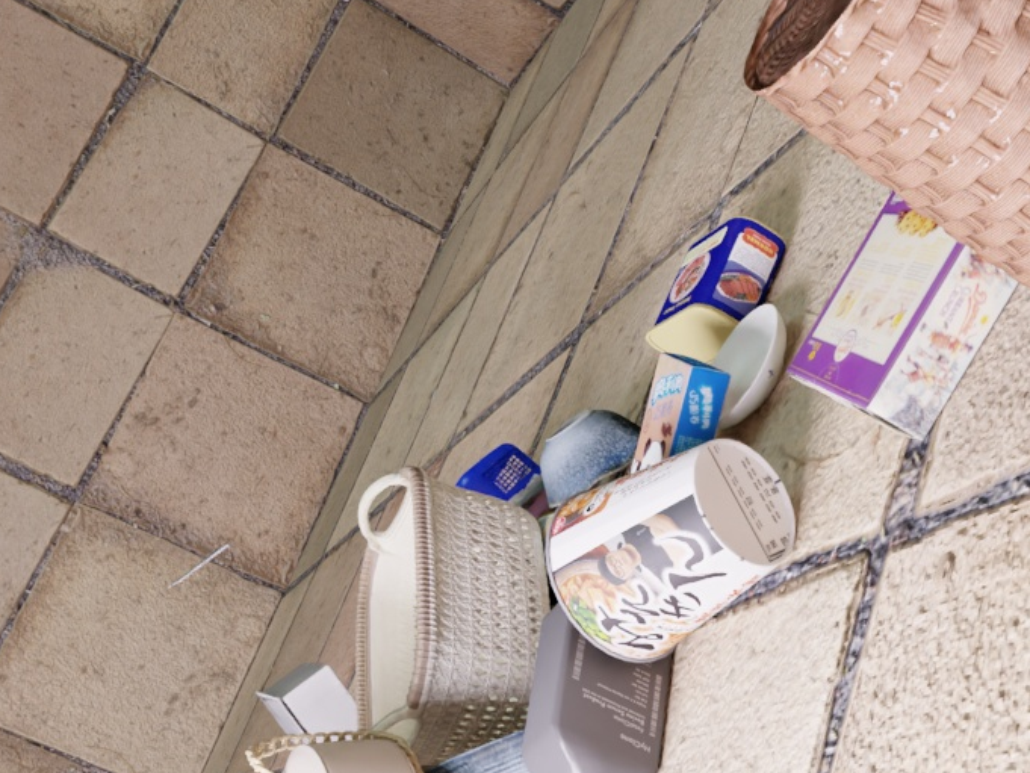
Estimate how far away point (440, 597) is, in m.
1.081
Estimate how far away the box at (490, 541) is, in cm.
132.8
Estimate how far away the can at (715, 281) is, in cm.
113.6
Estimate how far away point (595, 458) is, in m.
1.179
